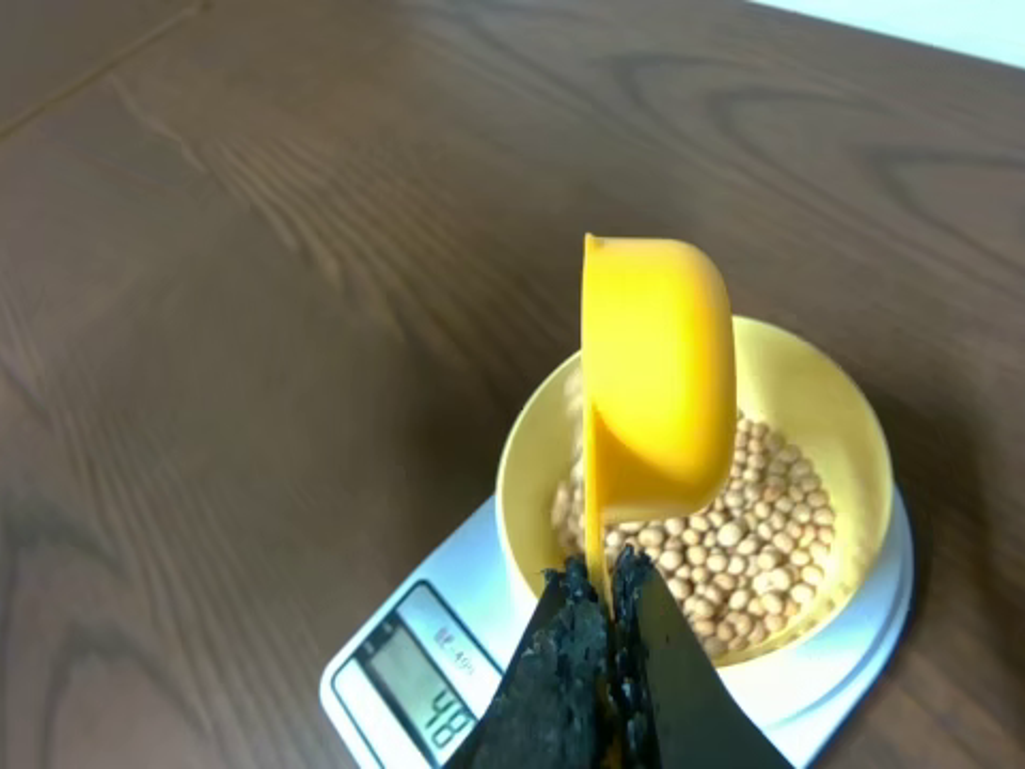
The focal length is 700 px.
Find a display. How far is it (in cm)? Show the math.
Location: (436, 718)
Endpoints: (390, 709), (438, 672)
Span in the image = sqrt((438 - 390)**2 + (709 - 672)**2) = 61 px
Actual span ~ 2.3 cm
Depth = focal length * actual span / span in the image = 700 * 2.3 / 61 = 26.4 cm
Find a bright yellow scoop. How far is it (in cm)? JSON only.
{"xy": [660, 413], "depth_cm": 10.8}
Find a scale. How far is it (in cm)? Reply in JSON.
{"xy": [413, 673], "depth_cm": 26.2}
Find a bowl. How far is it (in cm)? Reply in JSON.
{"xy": [797, 394], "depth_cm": 23.3}
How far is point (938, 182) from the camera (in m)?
0.36
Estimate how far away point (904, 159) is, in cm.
37.3
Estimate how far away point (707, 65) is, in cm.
46.0
